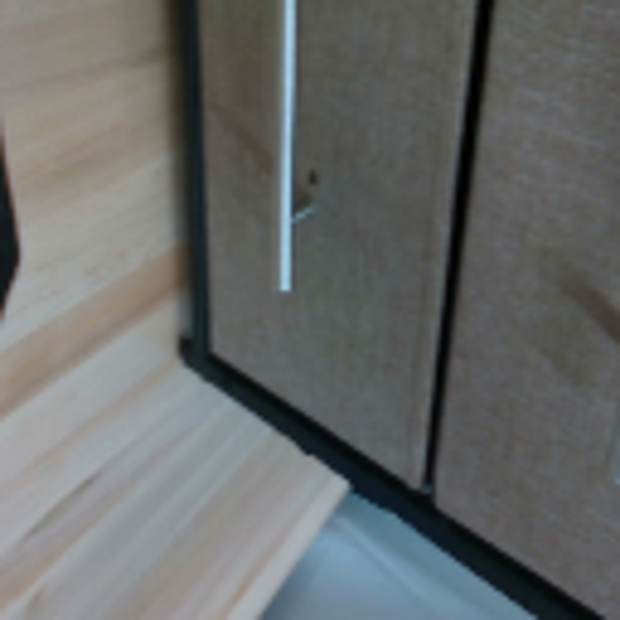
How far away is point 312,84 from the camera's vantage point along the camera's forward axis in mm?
386

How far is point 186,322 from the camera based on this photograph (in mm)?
536

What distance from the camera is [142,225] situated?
18.42 inches

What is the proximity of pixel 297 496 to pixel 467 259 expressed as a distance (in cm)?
52.3

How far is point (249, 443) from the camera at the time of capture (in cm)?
67.0

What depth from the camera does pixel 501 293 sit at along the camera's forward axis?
1.086 ft

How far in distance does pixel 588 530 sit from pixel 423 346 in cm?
11.7

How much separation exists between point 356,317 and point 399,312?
36 millimetres

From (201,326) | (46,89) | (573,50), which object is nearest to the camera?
(573,50)

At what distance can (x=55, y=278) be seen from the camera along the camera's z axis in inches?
16.13

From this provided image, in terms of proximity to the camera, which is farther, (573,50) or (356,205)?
(356,205)

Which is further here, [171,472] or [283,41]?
[171,472]

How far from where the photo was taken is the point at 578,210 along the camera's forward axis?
0.299 meters

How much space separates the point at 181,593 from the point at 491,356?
413 millimetres

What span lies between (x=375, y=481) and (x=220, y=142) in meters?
0.219

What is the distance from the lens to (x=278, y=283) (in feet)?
1.421

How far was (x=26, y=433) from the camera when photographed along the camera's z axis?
41.5 cm

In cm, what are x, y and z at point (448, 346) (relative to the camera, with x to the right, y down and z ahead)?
(8.4, 1.7, 36.7)

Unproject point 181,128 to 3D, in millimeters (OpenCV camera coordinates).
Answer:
(-104, -109, 484)

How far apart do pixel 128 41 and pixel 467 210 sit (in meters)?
0.253

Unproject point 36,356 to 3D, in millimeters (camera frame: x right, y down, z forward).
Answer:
(-186, 24, 409)

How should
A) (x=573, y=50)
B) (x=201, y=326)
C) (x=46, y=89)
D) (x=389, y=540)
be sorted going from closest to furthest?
(x=573, y=50)
(x=46, y=89)
(x=201, y=326)
(x=389, y=540)

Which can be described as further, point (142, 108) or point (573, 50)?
point (142, 108)
